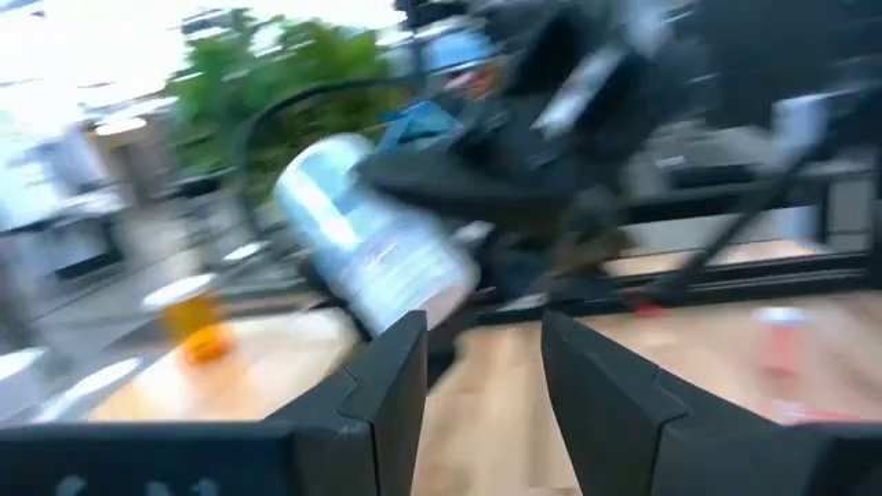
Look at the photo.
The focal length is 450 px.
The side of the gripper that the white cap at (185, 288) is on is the left.
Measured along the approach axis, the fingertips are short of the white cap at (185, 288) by 245 mm.
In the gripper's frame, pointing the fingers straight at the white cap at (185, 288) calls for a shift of 231 mm left and 102 mm down.
